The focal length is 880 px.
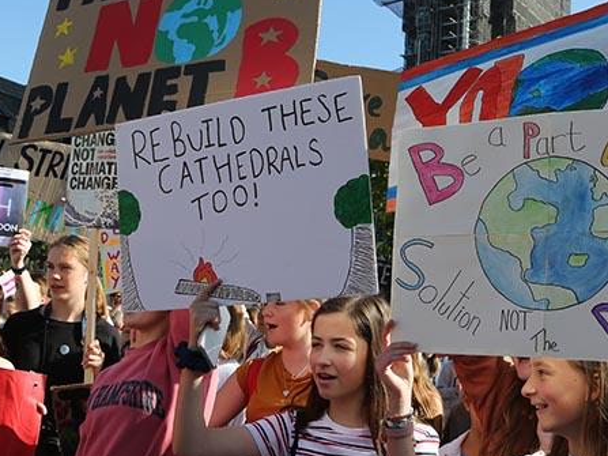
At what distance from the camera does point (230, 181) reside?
313cm

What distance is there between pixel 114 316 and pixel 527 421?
6.81m

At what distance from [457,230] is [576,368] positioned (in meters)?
0.52

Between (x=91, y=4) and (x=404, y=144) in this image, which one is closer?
(x=404, y=144)

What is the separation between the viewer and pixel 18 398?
352 cm

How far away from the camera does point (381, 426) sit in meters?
2.74

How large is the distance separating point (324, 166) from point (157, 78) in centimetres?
217

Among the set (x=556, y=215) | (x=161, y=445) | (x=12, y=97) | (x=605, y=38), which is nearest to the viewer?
(x=556, y=215)

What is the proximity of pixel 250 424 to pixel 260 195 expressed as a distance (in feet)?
2.59

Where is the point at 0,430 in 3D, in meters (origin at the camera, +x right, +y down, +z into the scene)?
(-1.23, 0.82, 3.48)

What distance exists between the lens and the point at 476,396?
131 inches

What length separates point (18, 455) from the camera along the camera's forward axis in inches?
138

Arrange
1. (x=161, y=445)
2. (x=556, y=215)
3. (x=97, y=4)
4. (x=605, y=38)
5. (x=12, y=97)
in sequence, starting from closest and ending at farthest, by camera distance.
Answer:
(x=556, y=215), (x=161, y=445), (x=605, y=38), (x=97, y=4), (x=12, y=97)

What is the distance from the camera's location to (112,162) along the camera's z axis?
231 inches

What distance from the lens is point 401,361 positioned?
266 centimetres

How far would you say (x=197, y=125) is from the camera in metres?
3.26

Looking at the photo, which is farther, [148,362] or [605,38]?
[605,38]

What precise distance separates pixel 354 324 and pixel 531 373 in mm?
610

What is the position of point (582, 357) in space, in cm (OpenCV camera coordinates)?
(75, 35, 241)

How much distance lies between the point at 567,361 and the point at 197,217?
1373 millimetres

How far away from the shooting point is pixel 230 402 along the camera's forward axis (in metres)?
3.46

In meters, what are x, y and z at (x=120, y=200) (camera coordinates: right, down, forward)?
(-0.71, -0.10, 3.35)

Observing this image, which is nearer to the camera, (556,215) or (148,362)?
(556,215)
